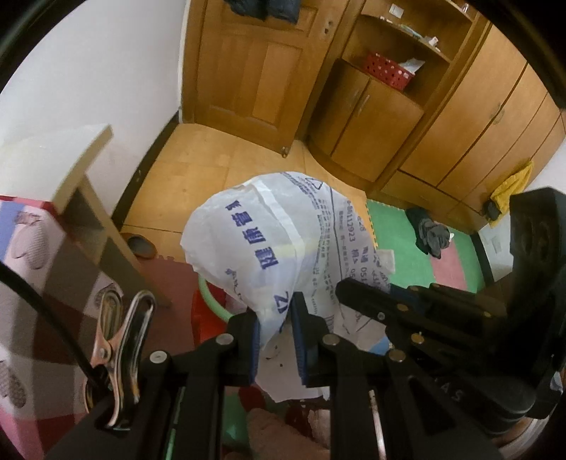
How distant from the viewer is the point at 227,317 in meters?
0.353

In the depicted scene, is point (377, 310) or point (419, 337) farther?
point (377, 310)

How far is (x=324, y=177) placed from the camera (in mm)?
1402

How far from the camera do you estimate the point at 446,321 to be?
0.101 meters

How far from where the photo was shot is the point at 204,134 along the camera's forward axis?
1364mm

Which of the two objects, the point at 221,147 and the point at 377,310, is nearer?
the point at 377,310

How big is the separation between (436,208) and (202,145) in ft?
5.916

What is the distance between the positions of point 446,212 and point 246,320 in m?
1.951

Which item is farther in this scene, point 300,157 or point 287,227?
point 300,157

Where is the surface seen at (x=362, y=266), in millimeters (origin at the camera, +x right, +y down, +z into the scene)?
(62, 17, 145)

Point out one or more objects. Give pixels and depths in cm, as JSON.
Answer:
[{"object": "white printed bag", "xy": [269, 248], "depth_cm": 10.9}]

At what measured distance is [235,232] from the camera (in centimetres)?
11.1

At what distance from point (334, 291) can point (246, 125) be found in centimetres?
145.6

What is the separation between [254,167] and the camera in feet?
4.227

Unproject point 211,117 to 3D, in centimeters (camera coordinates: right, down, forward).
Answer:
(-45.0, -90.0, 134.2)

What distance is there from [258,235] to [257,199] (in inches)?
1.01

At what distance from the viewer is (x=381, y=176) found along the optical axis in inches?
49.52

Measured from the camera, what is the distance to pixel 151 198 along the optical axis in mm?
1014
